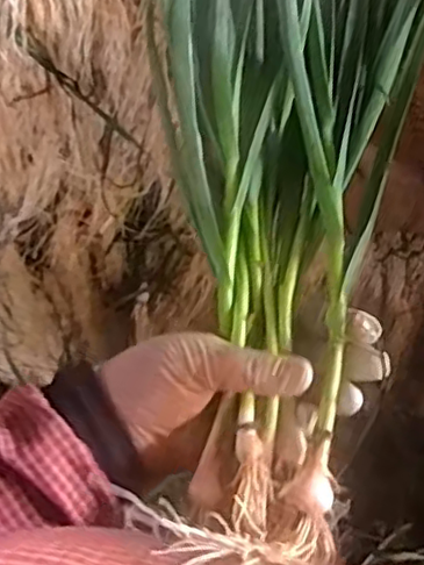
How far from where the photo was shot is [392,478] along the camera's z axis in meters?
0.853

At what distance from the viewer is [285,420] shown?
0.372 meters

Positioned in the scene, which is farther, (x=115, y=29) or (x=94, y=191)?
(x=94, y=191)

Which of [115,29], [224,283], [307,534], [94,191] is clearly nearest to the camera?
[307,534]

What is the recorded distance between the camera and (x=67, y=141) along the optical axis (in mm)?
570

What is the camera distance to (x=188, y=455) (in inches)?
14.97

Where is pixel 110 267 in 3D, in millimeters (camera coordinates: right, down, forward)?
(-87, -13, 632)

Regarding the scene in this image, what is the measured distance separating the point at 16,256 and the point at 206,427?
360 mm

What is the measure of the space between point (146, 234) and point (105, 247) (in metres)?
0.039

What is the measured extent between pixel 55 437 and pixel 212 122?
0.188 metres

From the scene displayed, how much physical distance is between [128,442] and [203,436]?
39mm

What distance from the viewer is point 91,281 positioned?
2.126 ft

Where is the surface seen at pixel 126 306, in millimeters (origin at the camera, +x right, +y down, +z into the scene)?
(-74, 20, 638)

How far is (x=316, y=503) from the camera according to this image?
0.343m

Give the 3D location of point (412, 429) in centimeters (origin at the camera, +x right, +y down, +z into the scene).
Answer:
(23.5, 17.1, 84.4)

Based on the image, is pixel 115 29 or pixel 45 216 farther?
pixel 45 216

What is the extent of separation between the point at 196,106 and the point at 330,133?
7.9cm

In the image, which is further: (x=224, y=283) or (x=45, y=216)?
(x=45, y=216)

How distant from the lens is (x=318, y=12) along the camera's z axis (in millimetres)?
445

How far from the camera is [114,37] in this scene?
19.59 inches

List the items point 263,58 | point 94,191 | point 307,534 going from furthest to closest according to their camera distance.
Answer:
point 94,191 > point 263,58 > point 307,534

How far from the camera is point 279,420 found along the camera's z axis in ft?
1.221

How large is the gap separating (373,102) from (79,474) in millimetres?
260
